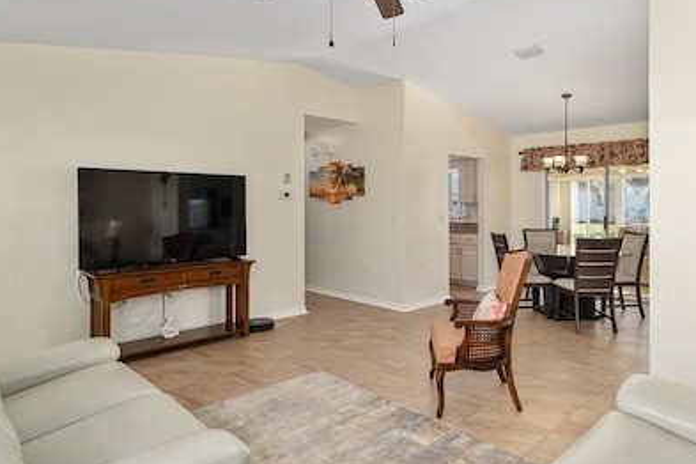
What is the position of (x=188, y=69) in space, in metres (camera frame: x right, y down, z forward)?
(-1.52, -1.60, 4.79)

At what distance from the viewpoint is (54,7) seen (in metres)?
3.39

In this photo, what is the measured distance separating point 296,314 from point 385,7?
3.85m

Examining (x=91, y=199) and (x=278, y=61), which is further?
(x=278, y=61)

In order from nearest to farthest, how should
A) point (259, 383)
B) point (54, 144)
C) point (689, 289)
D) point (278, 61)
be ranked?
point (689, 289) < point (259, 383) < point (54, 144) < point (278, 61)

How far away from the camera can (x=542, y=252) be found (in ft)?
17.9

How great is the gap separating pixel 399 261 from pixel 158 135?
2.98m

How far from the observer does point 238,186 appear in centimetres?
489

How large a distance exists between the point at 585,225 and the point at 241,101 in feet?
18.5

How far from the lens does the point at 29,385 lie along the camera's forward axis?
2337 millimetres

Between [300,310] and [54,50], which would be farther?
[300,310]

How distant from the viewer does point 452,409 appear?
2.98 m

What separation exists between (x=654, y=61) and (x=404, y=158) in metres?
3.39

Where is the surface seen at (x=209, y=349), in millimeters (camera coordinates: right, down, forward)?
(-1204, 1046, 4500)

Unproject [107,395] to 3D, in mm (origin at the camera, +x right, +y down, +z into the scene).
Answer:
(-991, 682, 2168)

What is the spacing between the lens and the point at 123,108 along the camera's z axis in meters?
4.51

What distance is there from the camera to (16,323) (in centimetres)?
419

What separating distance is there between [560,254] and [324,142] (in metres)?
3.61

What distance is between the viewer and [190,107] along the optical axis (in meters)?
4.84

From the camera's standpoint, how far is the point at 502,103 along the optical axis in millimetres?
6051

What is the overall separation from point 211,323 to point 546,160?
4.59m

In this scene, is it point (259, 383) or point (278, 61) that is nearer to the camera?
point (259, 383)

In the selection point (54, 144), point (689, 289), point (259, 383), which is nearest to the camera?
point (689, 289)
